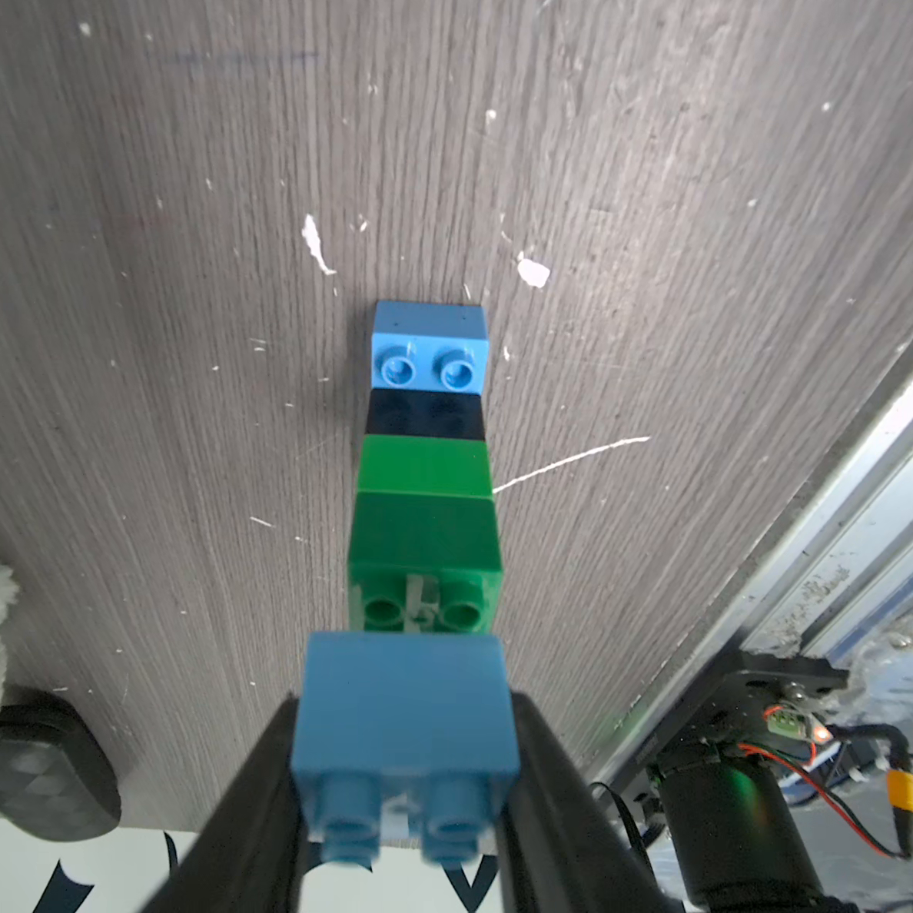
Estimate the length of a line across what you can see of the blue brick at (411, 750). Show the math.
True span ≈ 3.1 cm
Opposite edges: (292, 747), (518, 753)
Span in pixels = √((518 − 292)² + (753 − 747)²) = 226 px
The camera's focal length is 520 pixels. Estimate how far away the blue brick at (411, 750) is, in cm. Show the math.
Distance from the camera = focal length × true span ÷ span in pixels = 520 × 3.1 ÷ 226 = 7.1 cm
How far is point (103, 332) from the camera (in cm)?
16.1
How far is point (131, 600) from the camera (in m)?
0.24
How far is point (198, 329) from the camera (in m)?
0.16
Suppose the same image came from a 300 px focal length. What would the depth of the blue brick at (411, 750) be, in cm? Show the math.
Distance from the camera = focal length × true span ÷ span in pixels = 300 × 3.1 ÷ 226 = 4.1 cm
